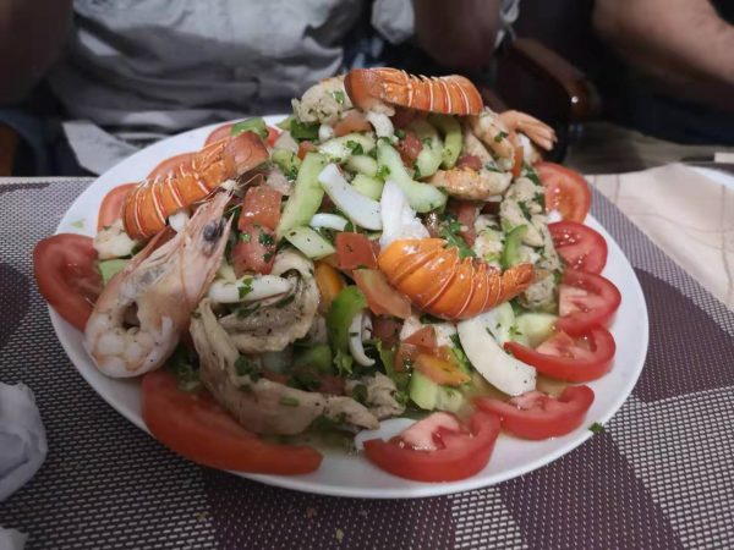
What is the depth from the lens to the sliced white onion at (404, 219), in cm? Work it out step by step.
Edge pixels: (388, 180), (387, 246)
Real size parallel to the image plane: about 3.8 cm
Apparent size = sqrt((388 - 387)^2 + (246 - 180)^2) = 66 px
Focal length: about 610 px
Distance from the camera = focal length * real size / apparent size = 610 * 3.8 / 66 = 35.1 cm
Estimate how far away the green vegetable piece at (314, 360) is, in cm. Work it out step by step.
Edge pixels: (296, 359), (332, 358)
Real size parallel to the image plane: about 1.9 cm
Apparent size = sqrt((332 - 296)^2 + (359 - 358)^2) = 36 px
Distance from the camera = focal length * real size / apparent size = 610 * 1.9 / 36 = 32.2 cm
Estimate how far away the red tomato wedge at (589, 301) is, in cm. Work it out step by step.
Edge pixels: (578, 270), (578, 335)
Real size parallel to the image plane: about 3.9 cm
Apparent size = 335 - 270 = 65 px
Distance from the camera = focal length * real size / apparent size = 610 * 3.9 / 65 = 36.6 cm
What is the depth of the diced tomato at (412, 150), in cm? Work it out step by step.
Edge pixels: (408, 130), (408, 166)
Real size parallel to the image plane: about 2.3 cm
Apparent size = 166 - 130 = 36 px
Distance from the camera = focal length * real size / apparent size = 610 * 2.3 / 36 = 39.0 cm
